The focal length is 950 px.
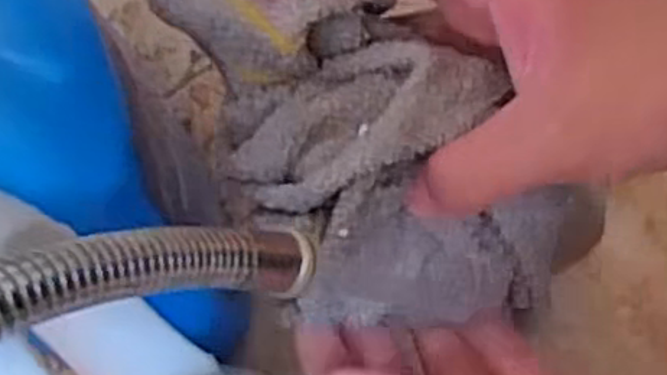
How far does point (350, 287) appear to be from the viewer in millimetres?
293

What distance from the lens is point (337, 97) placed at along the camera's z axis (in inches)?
10.82

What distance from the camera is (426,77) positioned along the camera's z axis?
265mm

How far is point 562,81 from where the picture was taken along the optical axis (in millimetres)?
244

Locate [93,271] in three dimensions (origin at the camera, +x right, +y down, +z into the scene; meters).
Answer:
(-0.045, 0.016, 0.189)

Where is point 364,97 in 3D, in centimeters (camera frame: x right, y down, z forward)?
(0.9, -2.6, 27.4)

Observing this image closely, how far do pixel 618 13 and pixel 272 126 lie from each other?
10.7 cm

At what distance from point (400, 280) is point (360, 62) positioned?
68mm

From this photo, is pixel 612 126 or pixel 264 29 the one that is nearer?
pixel 612 126

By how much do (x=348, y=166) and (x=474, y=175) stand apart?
0.115 feet

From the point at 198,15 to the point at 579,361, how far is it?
0.760 ft

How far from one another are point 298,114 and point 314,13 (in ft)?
0.101

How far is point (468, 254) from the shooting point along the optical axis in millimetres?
294

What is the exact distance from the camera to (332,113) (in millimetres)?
276

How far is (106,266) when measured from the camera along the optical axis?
0.192 m

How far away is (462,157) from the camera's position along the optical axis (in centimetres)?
26.0

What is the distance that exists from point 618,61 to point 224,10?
11.4cm

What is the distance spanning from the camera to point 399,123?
0.263m

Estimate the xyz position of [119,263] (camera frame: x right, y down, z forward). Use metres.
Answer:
(-0.042, 0.015, 0.194)
